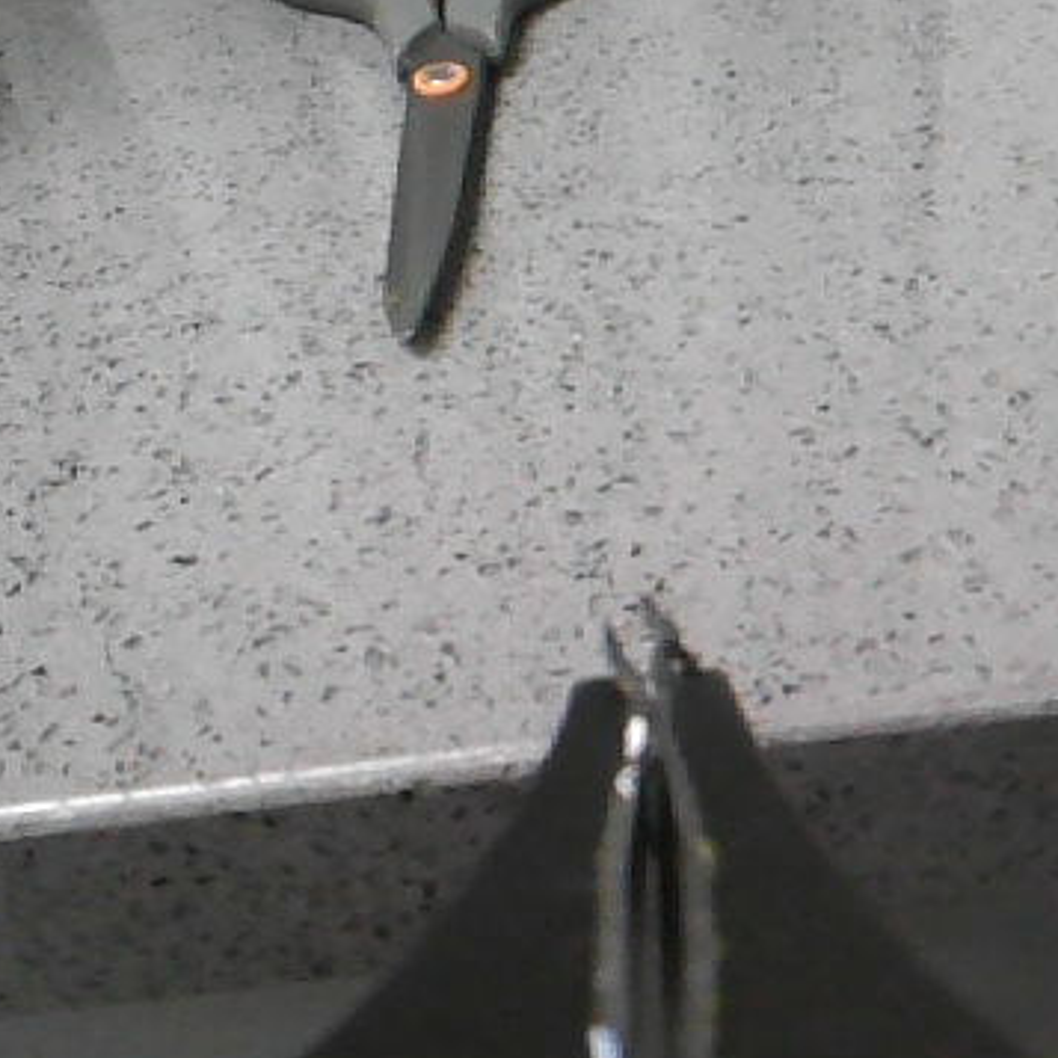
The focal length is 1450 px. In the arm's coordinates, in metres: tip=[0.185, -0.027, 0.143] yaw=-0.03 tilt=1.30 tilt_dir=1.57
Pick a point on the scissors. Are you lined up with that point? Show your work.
Scissors: pixel (434, 57)
Going straight down, the gripper lands at: (700, 1033)
Gap right in the picture ≈ -0.044 m
Gap up in the picture ≈ 0.207 m
Picture right, in the arm's axes = (cos(yaw), sin(yaw)) = (cos(-0.03), sin(-0.03)) = (1.000, -0.030)
Picture up, in the arm's axes = (-sin(yaw), cos(yaw)) = (0.030, 1.000)
Move = gap right * picture right + gap up * picture up = -0.044 * (1.000, -0.030) + 0.207 * (0.030, 1.000) = (-0.038, 0.208) m
Goal = tip + move = (0.185, -0.027) + (-0.038, 0.208) = (0.147, 0.181) m
Distance to move = sqrt((-0.038)^2 + 0.208^2) = 0.211 m
Lined up (within 0.02 m)? 0.211 >= 0.02, so no
